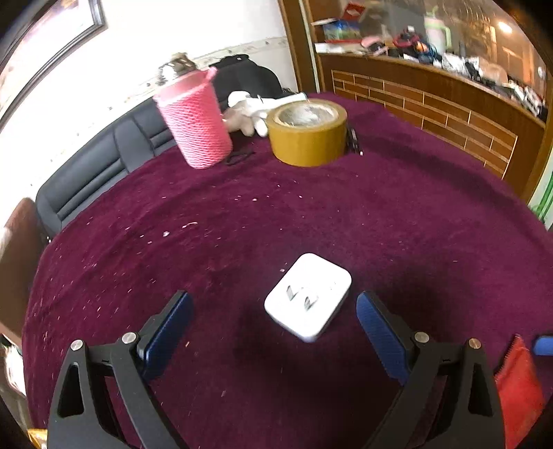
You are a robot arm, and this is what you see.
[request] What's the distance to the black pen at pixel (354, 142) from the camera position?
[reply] 9.9in
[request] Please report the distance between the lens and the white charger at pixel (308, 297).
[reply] 4.8in
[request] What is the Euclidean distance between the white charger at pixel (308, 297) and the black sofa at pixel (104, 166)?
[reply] 51.5in
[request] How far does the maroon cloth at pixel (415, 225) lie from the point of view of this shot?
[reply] 6.5in
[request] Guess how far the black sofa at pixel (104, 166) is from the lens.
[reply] 34.4in
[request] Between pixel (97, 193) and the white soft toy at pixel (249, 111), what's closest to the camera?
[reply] The white soft toy at pixel (249, 111)
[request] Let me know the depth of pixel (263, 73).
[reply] 41.4in
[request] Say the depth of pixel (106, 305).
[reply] 6.8in
